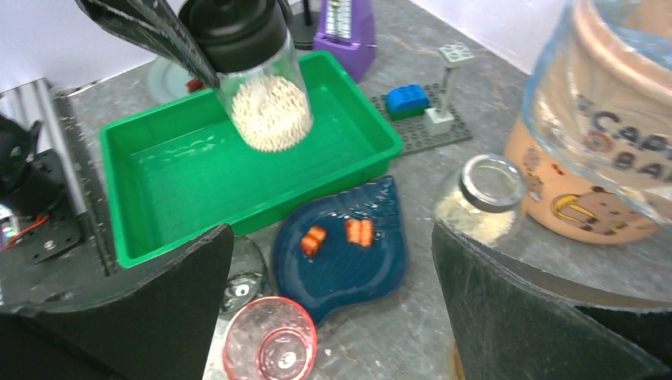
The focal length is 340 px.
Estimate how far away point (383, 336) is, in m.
0.385
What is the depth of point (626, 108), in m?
0.277
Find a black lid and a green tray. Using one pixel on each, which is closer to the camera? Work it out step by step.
Black lid: pixel (236, 28), depth ~ 18.7 cm
Green tray: pixel (192, 181), depth ~ 50.7 cm
Depths: 18.7 < 50.7
Answer: black lid
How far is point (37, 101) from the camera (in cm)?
61.7
